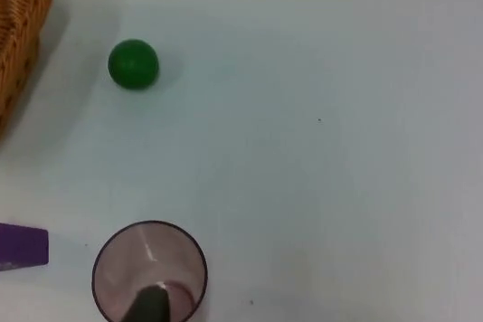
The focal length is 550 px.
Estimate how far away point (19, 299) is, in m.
0.424
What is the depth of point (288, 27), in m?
0.527
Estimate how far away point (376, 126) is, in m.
0.473
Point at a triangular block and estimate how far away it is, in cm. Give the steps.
Location: (11, 247)
Edges: (7, 223), (12, 270)
Size in pixels = √((12 − 7)² + (270 − 223)²) = 47 px
Physical size ≈ 3.7 cm
Depth = focal length × physical size ÷ size in pixels = 550 × 3.7 ÷ 47 = 43.3 cm
